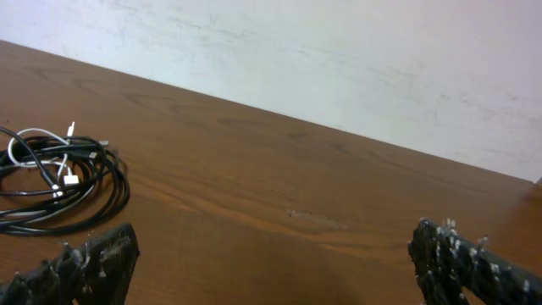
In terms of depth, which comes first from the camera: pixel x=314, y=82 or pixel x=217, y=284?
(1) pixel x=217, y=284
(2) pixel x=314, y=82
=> 1
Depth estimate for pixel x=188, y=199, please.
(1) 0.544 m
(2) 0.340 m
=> 2
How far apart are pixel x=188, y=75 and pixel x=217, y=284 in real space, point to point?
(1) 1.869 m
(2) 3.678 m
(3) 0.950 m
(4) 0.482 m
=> 4
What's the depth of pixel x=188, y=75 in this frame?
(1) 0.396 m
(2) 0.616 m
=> 2
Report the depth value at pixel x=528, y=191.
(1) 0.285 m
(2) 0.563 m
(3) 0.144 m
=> 2
